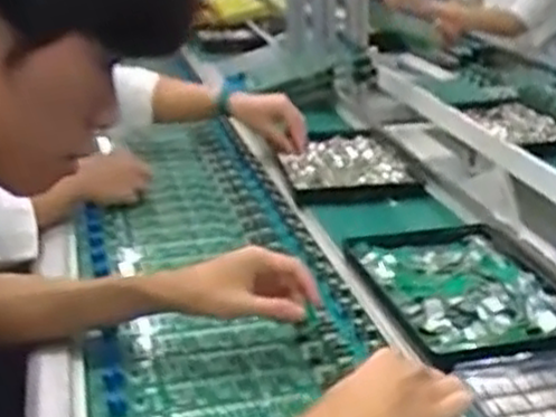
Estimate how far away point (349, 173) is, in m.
1.285
